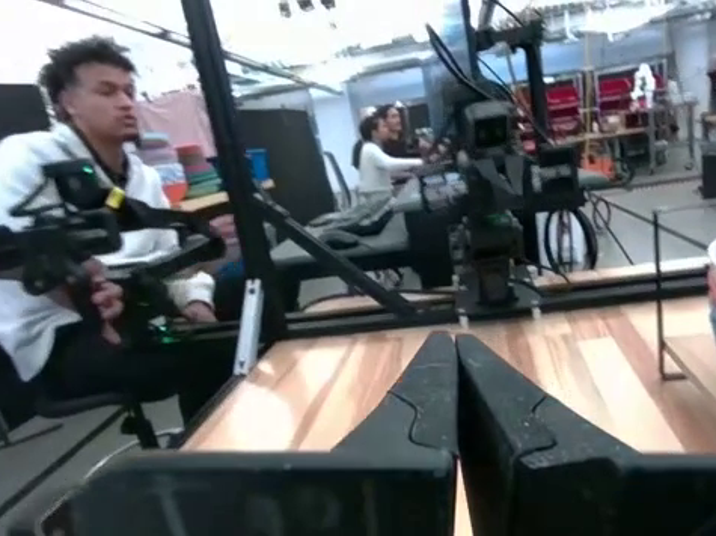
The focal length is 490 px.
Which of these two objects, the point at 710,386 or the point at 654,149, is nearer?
the point at 710,386

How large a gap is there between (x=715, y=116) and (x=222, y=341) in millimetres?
5198

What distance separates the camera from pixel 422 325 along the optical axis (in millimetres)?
761

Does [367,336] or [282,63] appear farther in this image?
[282,63]

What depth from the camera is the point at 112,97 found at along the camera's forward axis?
1.104m

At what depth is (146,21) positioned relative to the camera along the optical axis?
399.2 centimetres

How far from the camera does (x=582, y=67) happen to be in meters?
4.361

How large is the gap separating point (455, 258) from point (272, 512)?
2.413ft

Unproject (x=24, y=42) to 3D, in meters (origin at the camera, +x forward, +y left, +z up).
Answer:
(3.591, 2.291, 1.559)

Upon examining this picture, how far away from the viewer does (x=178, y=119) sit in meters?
2.876

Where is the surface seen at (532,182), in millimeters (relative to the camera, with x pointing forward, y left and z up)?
(573, -212, 103)

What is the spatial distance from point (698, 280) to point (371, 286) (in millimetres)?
498

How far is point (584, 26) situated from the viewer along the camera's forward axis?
4.278 m

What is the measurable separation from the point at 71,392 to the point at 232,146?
76.9 centimetres

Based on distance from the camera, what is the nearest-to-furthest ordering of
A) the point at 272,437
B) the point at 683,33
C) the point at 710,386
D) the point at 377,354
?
the point at 710,386 < the point at 272,437 < the point at 377,354 < the point at 683,33

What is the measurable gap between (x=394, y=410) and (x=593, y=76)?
16.862ft

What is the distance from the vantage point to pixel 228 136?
74.2 centimetres

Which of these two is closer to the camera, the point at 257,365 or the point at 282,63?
the point at 257,365

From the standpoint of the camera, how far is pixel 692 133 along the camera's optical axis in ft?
14.360

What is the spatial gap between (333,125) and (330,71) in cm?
46.6

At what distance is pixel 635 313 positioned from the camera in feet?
2.118

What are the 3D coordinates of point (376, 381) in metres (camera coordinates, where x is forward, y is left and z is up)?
(0.607, -0.024, -0.141)

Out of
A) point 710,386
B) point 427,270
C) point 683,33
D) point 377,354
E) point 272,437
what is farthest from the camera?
point 683,33
